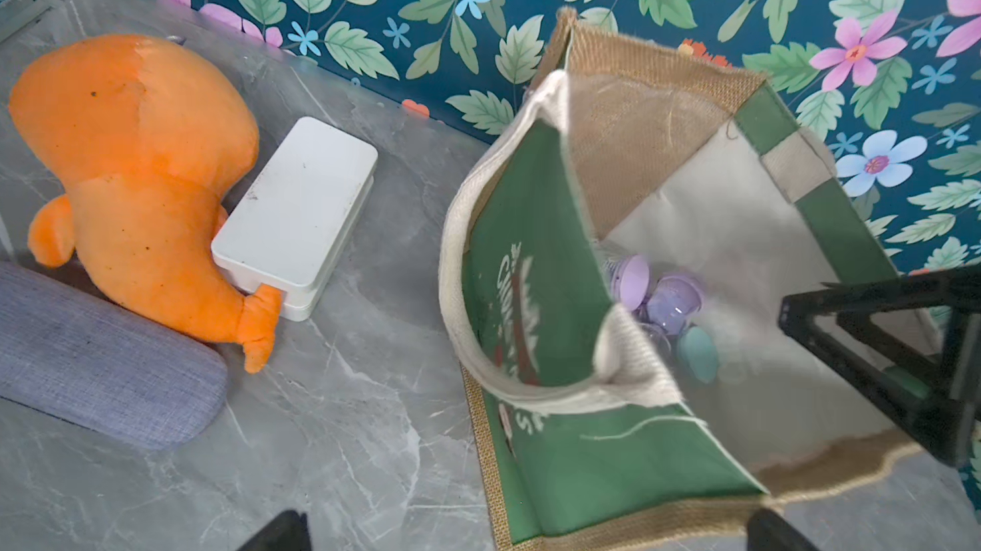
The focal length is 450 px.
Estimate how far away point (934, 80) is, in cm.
43.8
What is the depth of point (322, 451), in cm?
31.0
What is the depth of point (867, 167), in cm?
52.0
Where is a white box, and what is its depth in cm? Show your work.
Location: (298, 210)
Edges: (256, 289), (337, 129)
Size in the image = sqrt((337 - 256)^2 + (289 - 129)^2) = 179 px
Physical size ≈ 14.1 cm
Depth = focal length * physical size / size in the image = 450 * 14.1 / 179 = 35.4 cm
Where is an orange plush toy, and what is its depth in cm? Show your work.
Location: (140, 175)
Edges: (122, 34), (159, 323)
Size in the image = sqrt((159 - 122)^2 + (323 - 34)^2) = 291 px
Physical size ≈ 17.7 cm
Depth = focal length * physical size / size in the image = 450 * 17.7 / 291 = 27.4 cm
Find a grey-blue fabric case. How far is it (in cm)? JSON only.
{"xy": [55, 355], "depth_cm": 24.4}
